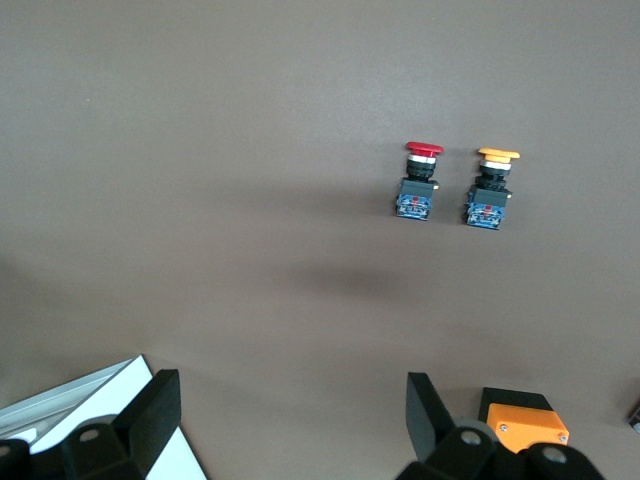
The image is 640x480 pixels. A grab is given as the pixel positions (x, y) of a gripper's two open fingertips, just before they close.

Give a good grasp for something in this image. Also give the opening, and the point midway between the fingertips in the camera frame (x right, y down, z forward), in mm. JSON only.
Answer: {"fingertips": [[460, 183], [517, 192]], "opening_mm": 59, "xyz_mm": [176, -57, 407]}

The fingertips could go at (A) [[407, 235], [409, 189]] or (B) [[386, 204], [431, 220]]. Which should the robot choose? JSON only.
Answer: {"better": "B", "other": "finger_hits_object"}

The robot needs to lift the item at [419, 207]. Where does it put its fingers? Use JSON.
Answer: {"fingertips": [[390, 177], [447, 184]]}

